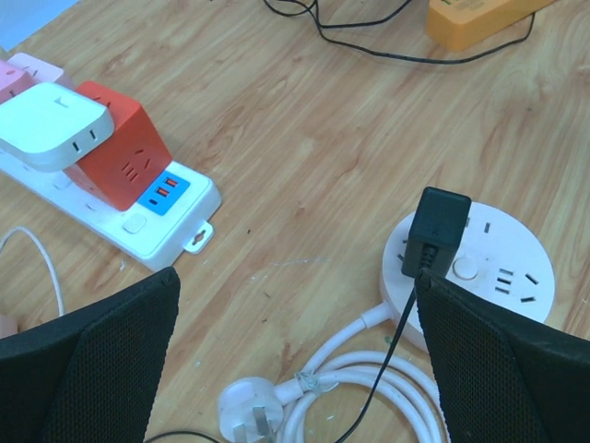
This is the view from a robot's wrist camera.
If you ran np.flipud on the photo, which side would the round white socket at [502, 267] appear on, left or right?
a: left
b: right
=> b
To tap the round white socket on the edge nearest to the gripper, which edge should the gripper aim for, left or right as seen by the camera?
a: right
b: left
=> b
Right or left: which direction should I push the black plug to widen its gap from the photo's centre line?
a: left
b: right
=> b
